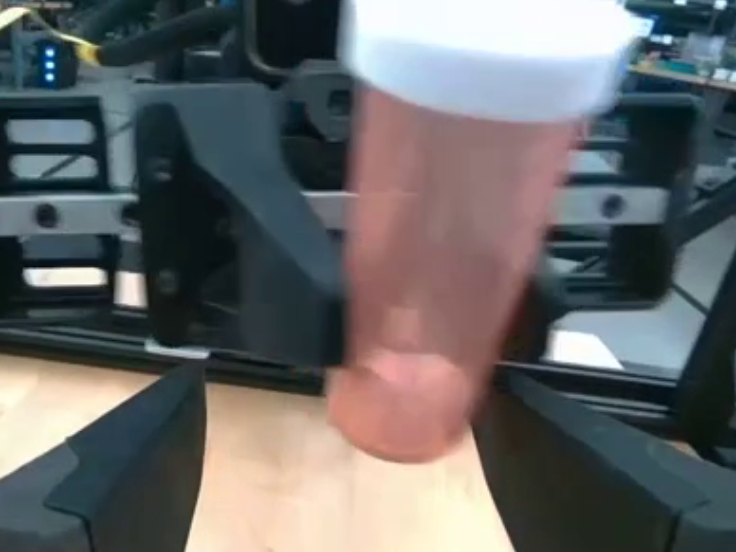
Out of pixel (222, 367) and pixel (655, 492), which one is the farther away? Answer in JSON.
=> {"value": "pixel (222, 367)"}
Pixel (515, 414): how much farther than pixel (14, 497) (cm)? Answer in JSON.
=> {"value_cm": 3.5}
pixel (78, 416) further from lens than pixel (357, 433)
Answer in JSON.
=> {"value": true}
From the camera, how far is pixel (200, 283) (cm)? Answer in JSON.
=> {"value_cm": 13.8}
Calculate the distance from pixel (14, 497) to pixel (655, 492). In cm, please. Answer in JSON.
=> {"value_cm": 6.5}
